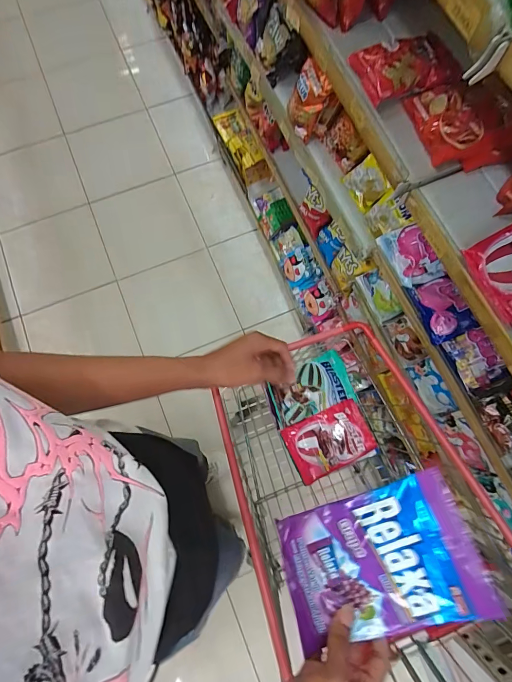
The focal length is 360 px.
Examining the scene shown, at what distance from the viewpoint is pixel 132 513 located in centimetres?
34.4

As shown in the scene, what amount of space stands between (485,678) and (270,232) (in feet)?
4.323

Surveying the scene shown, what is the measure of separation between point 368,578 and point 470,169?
641 mm

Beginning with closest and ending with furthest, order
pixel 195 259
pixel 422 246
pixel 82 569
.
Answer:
pixel 82 569 → pixel 422 246 → pixel 195 259

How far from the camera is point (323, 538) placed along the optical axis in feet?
1.303

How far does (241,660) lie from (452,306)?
1207 millimetres

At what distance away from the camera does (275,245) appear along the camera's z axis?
4.552ft

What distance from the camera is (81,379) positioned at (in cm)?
38.5

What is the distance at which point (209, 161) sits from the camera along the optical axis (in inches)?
62.58

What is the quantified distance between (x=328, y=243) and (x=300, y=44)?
467 mm

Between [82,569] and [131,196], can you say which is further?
[131,196]

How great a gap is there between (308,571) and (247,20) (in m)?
1.177

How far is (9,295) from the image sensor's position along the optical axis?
152.4 centimetres

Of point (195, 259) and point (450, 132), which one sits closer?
point (450, 132)

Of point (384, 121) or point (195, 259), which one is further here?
point (195, 259)

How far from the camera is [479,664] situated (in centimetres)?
72.8

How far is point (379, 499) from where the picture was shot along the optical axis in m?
0.391

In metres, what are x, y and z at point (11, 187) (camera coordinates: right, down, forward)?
(-1.134, -0.712, 1.680)

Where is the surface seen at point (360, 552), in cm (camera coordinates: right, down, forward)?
(11.0, 22.2, 38.0)

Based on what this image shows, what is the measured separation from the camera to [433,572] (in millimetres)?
362

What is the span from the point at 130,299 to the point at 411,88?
1231 mm

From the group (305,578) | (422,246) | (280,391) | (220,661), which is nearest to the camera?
(305,578)

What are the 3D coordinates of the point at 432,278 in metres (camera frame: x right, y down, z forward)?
(0.349, -0.123, 0.716)
